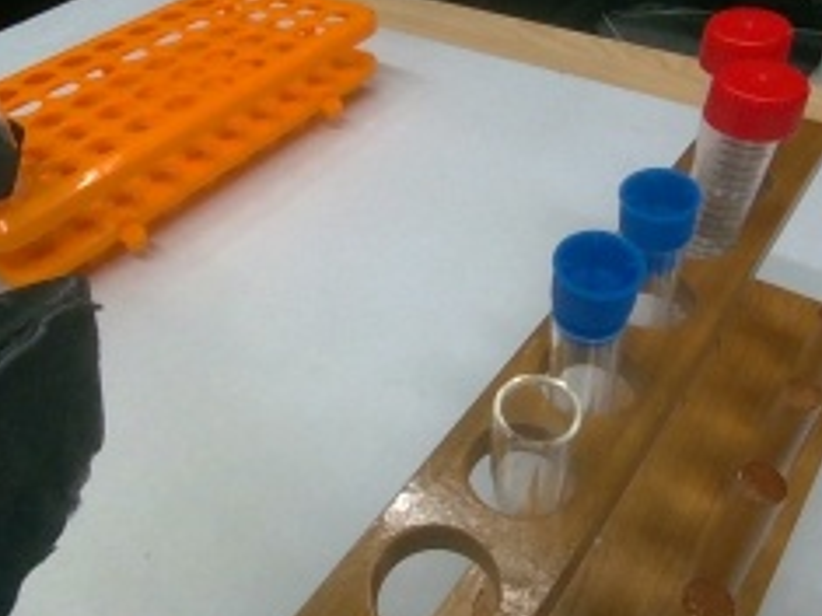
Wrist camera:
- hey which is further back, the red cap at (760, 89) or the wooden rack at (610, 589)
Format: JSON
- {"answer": "wooden rack"}
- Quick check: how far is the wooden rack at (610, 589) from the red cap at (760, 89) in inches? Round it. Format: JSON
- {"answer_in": 5}
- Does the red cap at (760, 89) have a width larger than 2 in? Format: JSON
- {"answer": false}
